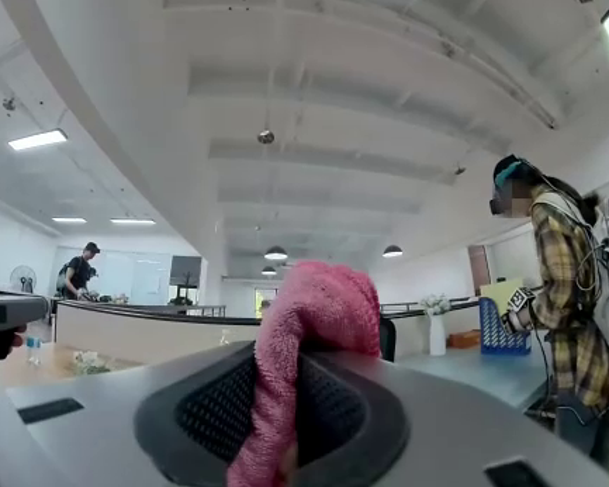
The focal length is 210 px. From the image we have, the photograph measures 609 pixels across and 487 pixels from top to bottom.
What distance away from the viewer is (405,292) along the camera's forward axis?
18.277 feet

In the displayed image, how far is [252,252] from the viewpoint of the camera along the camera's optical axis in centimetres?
673.6

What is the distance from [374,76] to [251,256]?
5.780m

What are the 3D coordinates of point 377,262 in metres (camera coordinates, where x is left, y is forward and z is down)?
(-2.305, 6.609, 0.598)

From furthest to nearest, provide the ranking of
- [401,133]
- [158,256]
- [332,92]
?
[158,256] > [401,133] > [332,92]

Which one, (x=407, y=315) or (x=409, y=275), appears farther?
(x=409, y=275)

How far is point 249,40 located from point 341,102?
1.335m

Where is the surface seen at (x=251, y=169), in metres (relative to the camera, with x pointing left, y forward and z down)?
(1.014, 3.881, -1.429)

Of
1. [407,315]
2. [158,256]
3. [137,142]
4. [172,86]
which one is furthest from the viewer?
[158,256]

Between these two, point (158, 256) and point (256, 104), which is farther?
point (158, 256)

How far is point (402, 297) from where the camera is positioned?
18.356 ft

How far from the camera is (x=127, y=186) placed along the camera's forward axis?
380.8 cm

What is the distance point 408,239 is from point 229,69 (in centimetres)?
561.5

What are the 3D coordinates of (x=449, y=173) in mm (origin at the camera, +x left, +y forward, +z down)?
(-3244, 4202, -1511)

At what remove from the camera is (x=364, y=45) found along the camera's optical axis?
175.4 cm

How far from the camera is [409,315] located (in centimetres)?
121.6

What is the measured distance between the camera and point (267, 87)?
2198 mm

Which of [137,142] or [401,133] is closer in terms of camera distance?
[137,142]

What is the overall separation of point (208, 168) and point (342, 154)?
98.03 inches

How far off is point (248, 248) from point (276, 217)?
1.772 metres

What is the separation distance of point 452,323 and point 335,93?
2782 millimetres

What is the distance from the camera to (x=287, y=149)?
3512 millimetres

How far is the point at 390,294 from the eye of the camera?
597.3 cm
